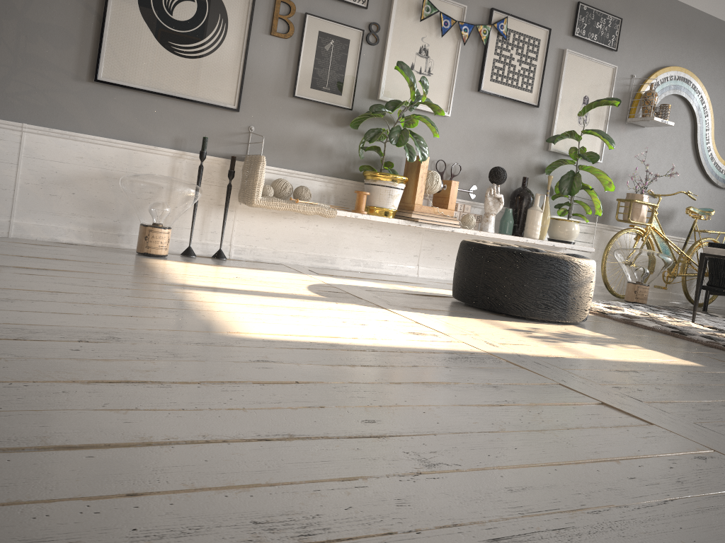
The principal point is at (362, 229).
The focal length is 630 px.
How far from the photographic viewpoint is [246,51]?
12.3 feet

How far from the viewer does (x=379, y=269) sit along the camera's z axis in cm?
432

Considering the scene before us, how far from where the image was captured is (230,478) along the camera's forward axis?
920 millimetres

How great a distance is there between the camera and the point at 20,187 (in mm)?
3296

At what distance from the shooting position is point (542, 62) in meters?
4.79

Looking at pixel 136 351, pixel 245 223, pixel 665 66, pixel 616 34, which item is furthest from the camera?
pixel 665 66

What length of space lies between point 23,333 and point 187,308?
2.10ft

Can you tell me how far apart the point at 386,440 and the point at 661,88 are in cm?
518

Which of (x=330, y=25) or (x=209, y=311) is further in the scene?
(x=330, y=25)

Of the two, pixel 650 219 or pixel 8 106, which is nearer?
pixel 8 106

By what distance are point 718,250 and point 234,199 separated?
2.98 m

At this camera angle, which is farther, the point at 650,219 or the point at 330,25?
the point at 650,219

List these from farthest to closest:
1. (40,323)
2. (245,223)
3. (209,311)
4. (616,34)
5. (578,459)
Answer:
1. (616,34)
2. (245,223)
3. (209,311)
4. (40,323)
5. (578,459)

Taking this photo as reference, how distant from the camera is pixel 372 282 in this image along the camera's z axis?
12.2 feet

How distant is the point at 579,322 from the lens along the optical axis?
124 inches

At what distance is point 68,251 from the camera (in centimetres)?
304

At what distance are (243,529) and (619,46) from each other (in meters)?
5.29

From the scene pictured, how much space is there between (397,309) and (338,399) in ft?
4.70

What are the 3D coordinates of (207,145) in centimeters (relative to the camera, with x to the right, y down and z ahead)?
(-89, -48, 359)

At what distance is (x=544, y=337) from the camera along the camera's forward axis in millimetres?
2628

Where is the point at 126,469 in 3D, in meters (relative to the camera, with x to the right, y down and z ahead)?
(-0.34, 0.35, 0.90)

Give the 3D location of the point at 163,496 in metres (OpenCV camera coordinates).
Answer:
(-0.27, 0.36, 0.84)

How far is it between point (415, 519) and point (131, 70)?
3.19 m
